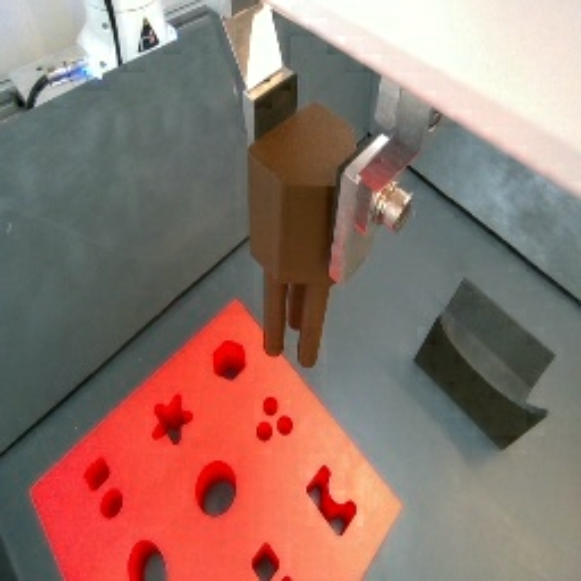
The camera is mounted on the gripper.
**Question:** Q: distance between the board at (205,489) and the spot at pixel (491,439) in mm? A rough figure will do. Return JSON.
**Answer:** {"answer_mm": 314}

**Question:** What's the z-distance of the board at (205,489) from the camera in mm? A rough figure will do. Return JSON.
**Answer:** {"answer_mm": 334}

**Question:** What depth does the camera see the spot at pixel (41,509) at in mm? A rough figure will do. Return JSON.
**Answer:** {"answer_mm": 294}

**Question:** Now determine: the spot at pixel (400,384) or the spot at pixel (357,110), which is farther from the camera? Return JSON.
**Answer:** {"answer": "spot at pixel (357,110)"}

